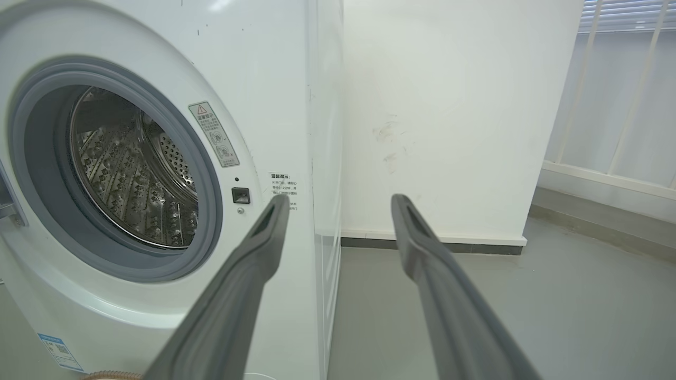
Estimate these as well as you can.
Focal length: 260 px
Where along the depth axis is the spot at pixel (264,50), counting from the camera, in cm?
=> Roughly 26.2 cm
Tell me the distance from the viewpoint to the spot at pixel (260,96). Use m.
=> Roughly 0.279 m
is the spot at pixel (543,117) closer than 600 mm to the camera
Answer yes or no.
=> No
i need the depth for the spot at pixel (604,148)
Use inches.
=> Roughly 45.7 in
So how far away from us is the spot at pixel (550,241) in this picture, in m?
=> Roughly 1.069 m
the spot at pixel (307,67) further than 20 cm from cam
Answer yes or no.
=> Yes
